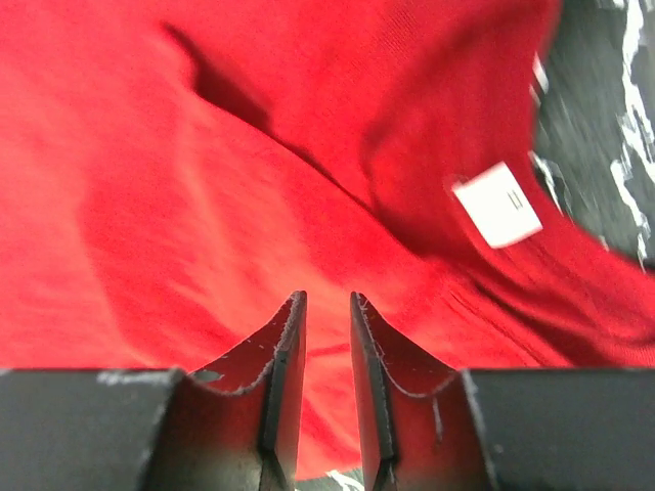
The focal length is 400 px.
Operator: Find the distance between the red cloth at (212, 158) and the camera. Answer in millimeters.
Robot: 190
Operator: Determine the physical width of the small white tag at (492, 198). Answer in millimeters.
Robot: 20
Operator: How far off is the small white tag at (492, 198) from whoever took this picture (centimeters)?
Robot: 15.3
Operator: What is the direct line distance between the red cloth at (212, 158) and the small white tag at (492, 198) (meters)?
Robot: 0.126
